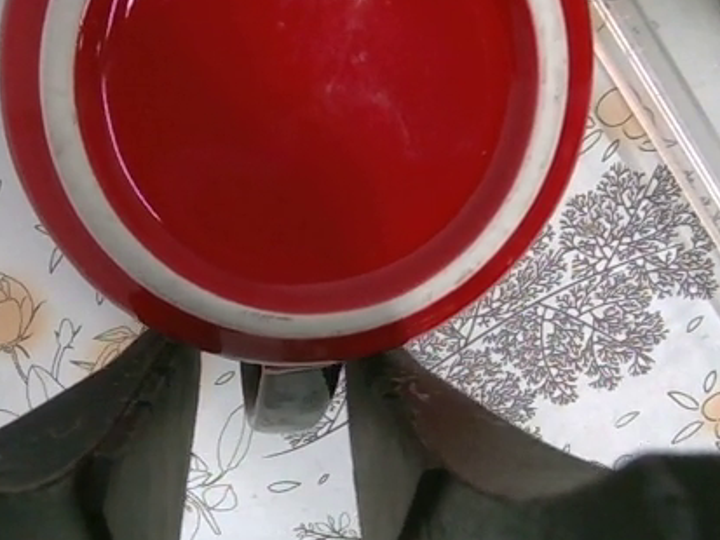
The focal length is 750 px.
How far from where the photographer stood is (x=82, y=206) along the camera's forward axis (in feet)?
0.321

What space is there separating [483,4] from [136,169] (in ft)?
0.171

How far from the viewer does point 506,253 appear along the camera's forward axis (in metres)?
0.112

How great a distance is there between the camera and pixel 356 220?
0.355 ft

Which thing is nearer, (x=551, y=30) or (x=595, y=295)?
(x=551, y=30)

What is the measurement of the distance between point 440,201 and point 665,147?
11.6 cm

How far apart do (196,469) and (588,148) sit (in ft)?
0.442

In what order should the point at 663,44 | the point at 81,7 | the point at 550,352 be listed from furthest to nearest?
the point at 550,352, the point at 663,44, the point at 81,7

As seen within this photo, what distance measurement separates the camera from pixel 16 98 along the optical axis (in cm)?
9.6

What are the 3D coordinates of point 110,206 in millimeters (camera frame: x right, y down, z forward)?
(-34, -9, 98)

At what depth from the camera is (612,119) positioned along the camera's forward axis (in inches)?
7.75

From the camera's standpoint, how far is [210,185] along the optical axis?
4.04 inches

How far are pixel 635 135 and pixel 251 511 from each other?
145 mm

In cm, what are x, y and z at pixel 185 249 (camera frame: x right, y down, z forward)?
(-2.5, -0.3, 10.4)

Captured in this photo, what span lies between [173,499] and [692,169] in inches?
6.26

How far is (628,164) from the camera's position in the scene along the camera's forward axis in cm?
20.1

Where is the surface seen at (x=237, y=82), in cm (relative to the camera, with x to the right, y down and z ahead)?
(-1.7, -2.5, 9.9)

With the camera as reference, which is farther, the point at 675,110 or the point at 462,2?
the point at 675,110

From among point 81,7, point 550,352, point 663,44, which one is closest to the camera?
point 81,7

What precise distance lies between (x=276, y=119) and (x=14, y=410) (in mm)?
132

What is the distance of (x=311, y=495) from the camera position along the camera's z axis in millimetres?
214

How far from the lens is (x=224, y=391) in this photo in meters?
0.200
